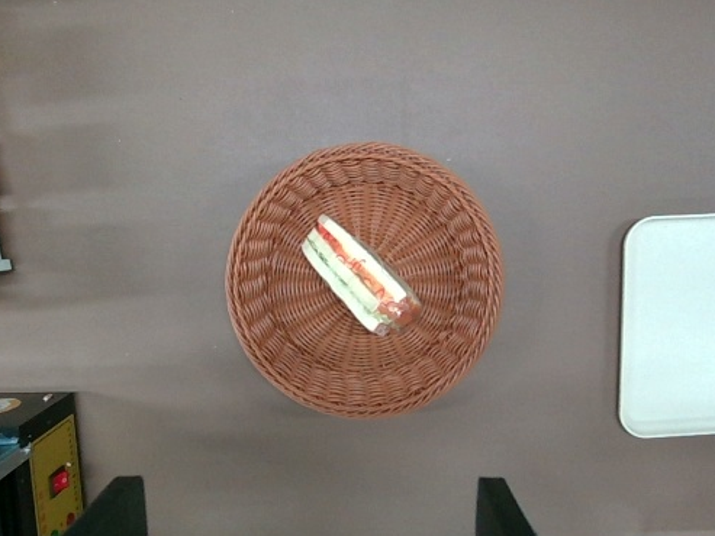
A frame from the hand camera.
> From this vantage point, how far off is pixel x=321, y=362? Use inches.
24.0
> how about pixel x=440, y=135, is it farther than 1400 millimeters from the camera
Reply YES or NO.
NO
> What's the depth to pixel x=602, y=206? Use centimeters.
61.8
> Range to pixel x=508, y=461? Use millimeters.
651
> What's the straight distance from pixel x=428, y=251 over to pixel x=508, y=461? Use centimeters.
27.1
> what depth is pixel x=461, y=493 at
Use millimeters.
663
